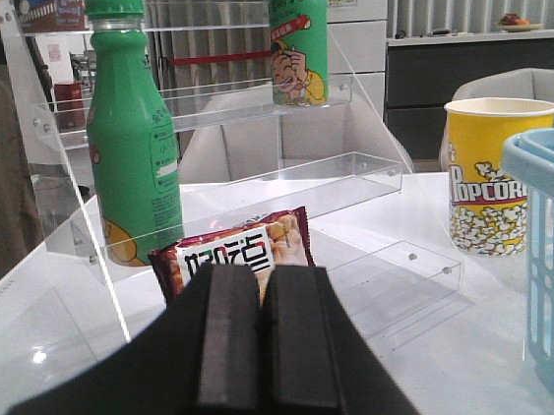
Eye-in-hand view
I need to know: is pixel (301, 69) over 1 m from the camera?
Nope.
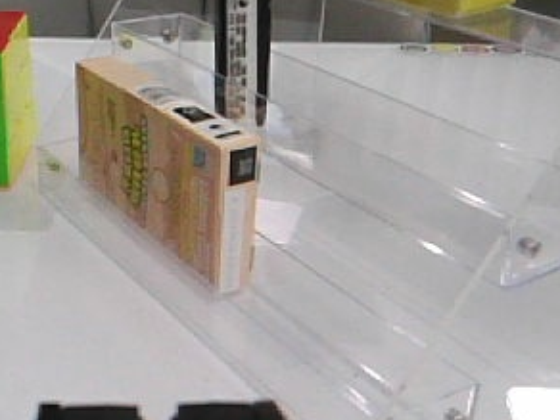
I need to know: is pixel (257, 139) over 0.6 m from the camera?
Nope.
